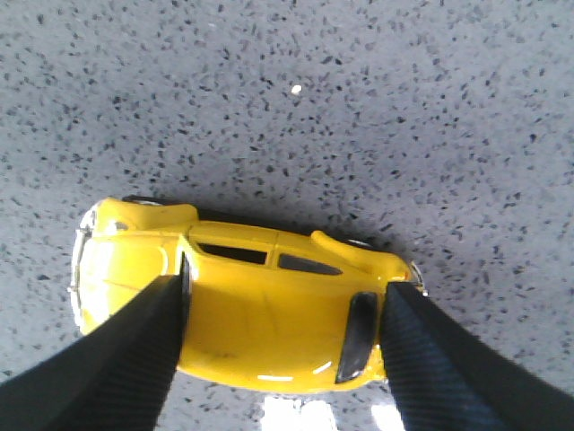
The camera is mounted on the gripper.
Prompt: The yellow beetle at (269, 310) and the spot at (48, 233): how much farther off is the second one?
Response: About 1.6 inches.

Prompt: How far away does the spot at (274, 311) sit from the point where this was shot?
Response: About 4.1 inches.

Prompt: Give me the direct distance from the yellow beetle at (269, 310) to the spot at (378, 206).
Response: About 2.3 inches.

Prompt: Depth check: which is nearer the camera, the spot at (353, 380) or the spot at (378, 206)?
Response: The spot at (353, 380).

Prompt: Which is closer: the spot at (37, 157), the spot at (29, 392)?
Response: The spot at (29, 392).

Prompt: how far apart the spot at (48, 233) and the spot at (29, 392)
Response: About 3.6 inches.

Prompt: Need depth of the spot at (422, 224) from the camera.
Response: About 5.7 inches.

